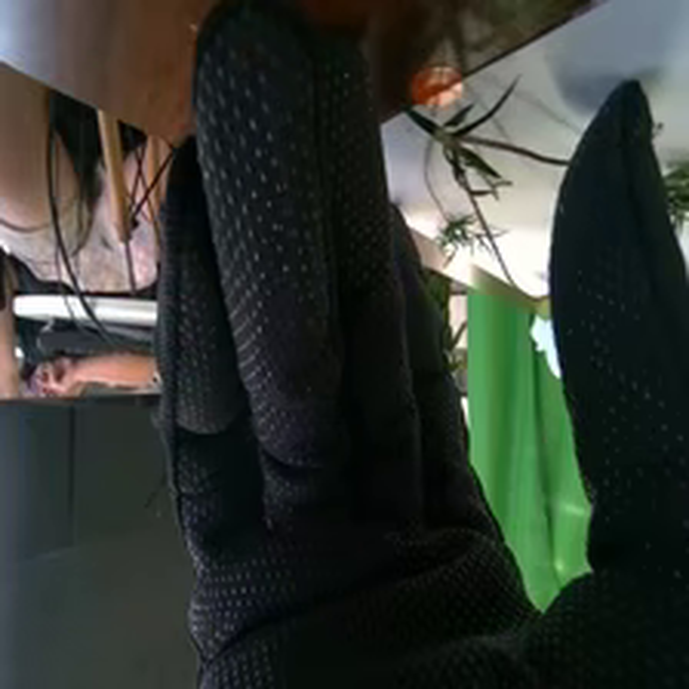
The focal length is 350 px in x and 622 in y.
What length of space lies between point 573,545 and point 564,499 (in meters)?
0.089

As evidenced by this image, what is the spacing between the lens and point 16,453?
56.6cm

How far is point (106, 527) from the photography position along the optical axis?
633 millimetres

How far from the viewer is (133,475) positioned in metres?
0.680

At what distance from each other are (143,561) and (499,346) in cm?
122.8

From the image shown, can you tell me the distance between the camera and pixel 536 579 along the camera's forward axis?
1.255 meters

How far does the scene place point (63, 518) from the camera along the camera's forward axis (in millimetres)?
591

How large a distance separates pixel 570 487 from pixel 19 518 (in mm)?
1453

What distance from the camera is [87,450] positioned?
2.075 feet

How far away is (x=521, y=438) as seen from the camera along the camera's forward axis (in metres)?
1.304

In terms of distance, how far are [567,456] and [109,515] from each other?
4.386ft

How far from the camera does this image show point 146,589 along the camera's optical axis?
663 mm

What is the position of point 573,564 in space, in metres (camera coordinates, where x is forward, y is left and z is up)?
(1.184, -0.775, -0.429)

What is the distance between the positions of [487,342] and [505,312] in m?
0.095

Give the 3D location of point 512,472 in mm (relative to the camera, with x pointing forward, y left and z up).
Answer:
(1325, -628, -279)

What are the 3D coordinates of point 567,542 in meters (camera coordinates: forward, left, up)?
(1.197, -0.762, -0.391)

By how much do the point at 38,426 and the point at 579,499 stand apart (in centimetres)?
146.5

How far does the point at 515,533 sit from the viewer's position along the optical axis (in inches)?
51.66
